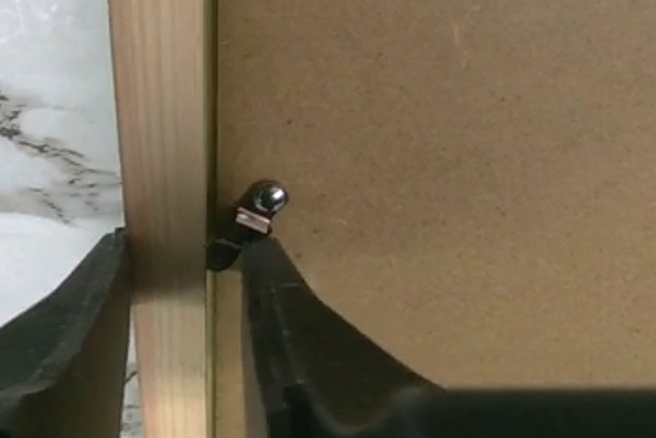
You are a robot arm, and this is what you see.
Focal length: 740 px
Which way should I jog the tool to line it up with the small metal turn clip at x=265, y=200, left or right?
right
